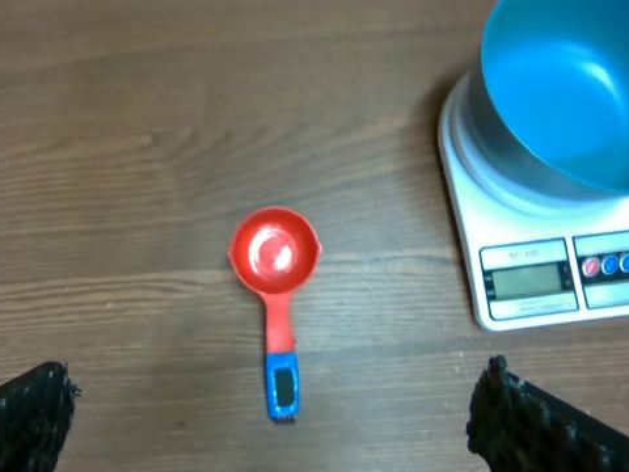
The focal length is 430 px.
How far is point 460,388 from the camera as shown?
1.065 ft

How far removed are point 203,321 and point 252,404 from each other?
2.80 inches

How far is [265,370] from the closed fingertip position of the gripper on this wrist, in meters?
0.23

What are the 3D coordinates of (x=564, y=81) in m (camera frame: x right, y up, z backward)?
(0.195, 0.121, -0.349)

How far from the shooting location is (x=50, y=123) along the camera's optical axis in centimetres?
35.4

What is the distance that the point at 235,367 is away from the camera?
31.5 cm

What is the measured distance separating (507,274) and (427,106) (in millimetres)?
159

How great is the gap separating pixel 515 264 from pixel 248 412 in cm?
22.7

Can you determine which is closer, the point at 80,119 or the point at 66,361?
the point at 66,361

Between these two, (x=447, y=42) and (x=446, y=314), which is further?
(x=447, y=42)

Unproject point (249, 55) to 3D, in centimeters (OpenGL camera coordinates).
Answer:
(-6.0, 16.5, -38.5)

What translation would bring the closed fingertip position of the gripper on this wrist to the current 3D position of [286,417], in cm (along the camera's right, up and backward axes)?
(-1.2, -9.7, -21.0)

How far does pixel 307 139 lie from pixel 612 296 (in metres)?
0.26

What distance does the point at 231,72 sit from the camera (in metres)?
0.38

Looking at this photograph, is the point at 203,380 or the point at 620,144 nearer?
the point at 203,380

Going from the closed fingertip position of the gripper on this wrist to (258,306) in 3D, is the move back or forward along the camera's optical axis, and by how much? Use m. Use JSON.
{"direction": "forward", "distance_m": 0.234}

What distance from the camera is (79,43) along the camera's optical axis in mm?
377

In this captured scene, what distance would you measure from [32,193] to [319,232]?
24.3cm

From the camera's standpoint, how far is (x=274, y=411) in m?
0.30

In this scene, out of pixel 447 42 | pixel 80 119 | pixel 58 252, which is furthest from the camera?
pixel 447 42

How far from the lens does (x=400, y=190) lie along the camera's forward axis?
361mm

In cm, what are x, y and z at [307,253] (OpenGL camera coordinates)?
(-0.6, -1.3, -32.1)

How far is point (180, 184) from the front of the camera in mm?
349

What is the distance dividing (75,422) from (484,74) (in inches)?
14.46

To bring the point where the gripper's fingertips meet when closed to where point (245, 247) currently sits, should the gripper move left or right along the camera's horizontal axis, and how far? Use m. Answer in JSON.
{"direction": "left", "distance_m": 0.044}

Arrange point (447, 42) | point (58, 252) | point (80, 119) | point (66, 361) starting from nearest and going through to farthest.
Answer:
point (66, 361)
point (58, 252)
point (80, 119)
point (447, 42)

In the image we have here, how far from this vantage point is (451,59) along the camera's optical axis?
0.40m
